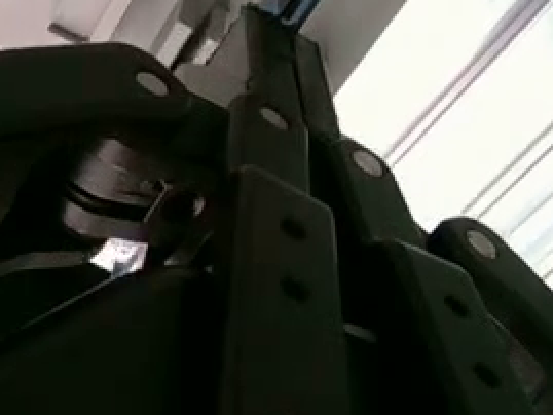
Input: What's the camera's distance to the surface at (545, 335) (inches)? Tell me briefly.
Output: Looks like 4.6 inches.
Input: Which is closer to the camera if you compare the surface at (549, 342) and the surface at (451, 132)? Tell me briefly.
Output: The surface at (549, 342) is closer to the camera.
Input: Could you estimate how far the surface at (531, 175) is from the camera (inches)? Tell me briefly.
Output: It's 11.4 inches away.
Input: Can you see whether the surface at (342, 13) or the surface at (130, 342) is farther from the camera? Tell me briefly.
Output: The more distant is the surface at (342, 13).
